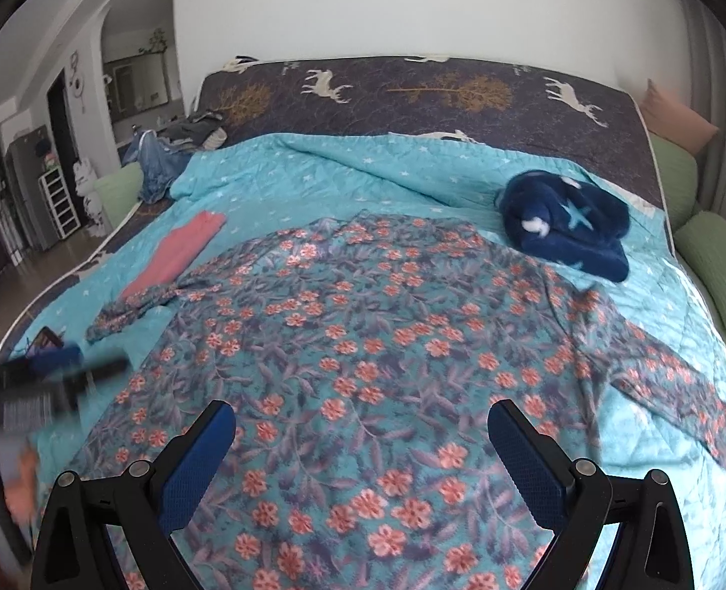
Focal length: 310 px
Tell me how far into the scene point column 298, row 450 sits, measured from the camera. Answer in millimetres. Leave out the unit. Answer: 186
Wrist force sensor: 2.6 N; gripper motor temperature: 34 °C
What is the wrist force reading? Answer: The wrist force reading is 2.6 N.
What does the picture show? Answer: A floral long-sleeved garment is spread out on a bed with a light blue starred cover, with other folded items nearby and two gripper fingers in front.
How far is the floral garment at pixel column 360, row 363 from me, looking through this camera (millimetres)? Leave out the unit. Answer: 248
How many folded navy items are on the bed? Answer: There is one folded navy item on the bed.
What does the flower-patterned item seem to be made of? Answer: Soft woven fabric
